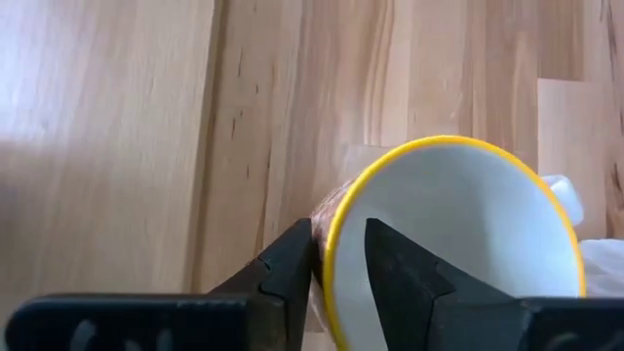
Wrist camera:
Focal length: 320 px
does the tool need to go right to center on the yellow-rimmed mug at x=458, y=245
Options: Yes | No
Yes
